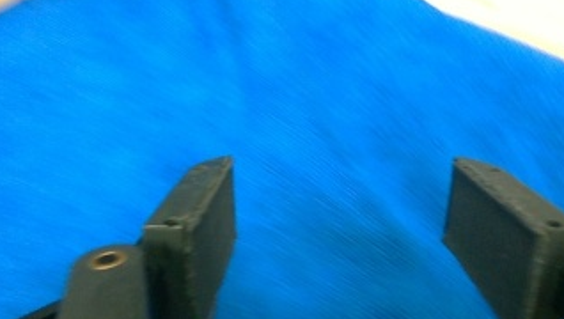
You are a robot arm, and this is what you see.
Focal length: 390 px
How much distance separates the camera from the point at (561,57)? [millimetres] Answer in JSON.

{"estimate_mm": 168}

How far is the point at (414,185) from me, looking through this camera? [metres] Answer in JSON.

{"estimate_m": 0.140}

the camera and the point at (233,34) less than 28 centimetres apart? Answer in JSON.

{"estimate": true}

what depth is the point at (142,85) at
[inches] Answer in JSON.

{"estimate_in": 6.7}

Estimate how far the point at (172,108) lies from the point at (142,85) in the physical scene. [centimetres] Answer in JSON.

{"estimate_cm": 1.9}

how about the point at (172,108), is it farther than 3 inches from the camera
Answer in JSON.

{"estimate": true}

